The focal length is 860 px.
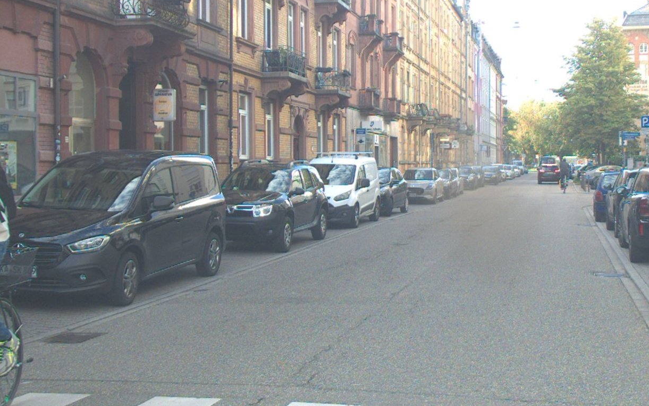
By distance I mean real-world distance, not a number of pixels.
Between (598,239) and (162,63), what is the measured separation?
1108cm

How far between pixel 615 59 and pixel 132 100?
52280 millimetres

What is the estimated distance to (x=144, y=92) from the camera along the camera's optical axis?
21.1 meters

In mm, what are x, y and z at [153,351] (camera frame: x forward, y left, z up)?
(7876, 1529, -1264)

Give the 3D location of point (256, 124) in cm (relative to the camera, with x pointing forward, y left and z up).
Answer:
(2878, 226, 249)

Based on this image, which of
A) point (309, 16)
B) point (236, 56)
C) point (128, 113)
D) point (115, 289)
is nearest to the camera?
point (115, 289)

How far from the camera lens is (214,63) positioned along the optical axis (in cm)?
2526

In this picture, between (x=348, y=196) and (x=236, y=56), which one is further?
(x=236, y=56)

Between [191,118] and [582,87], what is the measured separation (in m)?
52.2

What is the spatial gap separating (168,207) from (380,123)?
106 ft

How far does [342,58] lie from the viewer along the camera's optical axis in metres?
39.6

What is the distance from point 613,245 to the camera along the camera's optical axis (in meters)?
17.2

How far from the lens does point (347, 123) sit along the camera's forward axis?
40653 mm

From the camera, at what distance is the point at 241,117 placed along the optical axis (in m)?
28.1

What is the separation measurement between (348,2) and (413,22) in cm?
2346

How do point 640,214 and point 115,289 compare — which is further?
point 640,214

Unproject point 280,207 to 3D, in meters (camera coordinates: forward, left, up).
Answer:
(16.10, 0.82, -0.07)

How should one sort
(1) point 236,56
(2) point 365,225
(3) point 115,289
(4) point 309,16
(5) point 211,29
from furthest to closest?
(4) point 309,16 → (1) point 236,56 → (5) point 211,29 → (2) point 365,225 → (3) point 115,289

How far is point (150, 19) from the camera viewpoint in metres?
19.1

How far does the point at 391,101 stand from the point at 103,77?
30.7m

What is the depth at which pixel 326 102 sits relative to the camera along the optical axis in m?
35.6

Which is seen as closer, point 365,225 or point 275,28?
point 365,225

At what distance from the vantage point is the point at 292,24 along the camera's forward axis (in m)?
33.1
